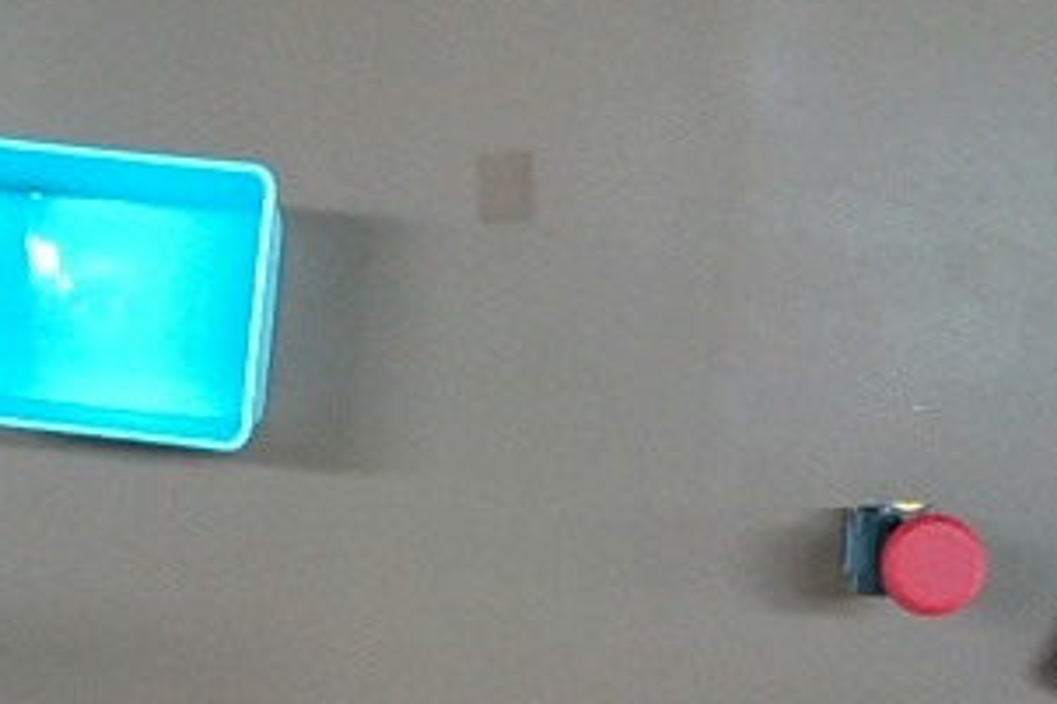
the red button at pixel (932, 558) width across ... 3.9 cm
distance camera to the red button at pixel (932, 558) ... 50.4 cm
